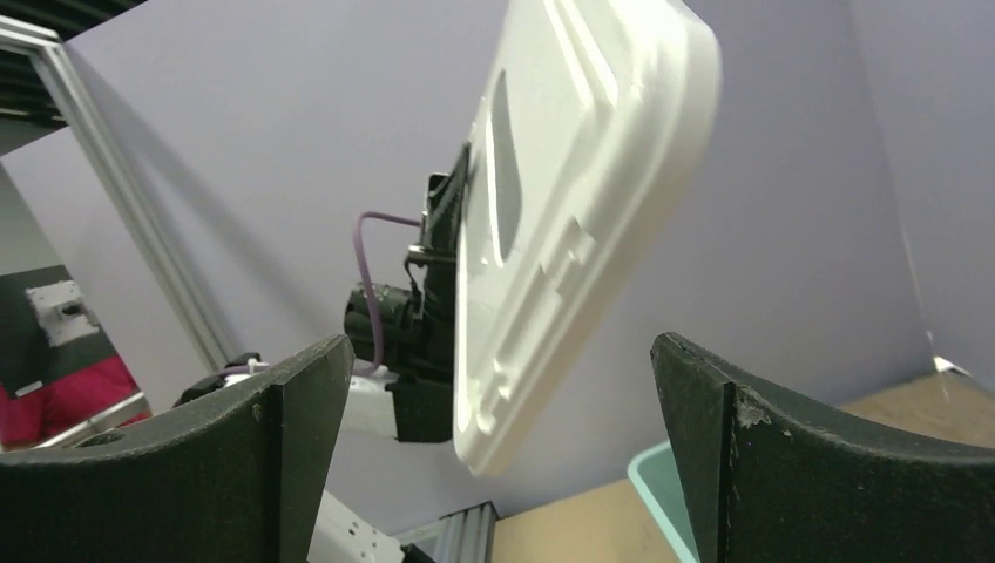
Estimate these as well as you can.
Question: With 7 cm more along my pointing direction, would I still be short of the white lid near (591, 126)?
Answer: No

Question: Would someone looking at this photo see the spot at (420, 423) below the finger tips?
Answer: Yes

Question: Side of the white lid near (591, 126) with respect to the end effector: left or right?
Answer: Right

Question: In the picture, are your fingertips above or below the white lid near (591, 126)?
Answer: Below

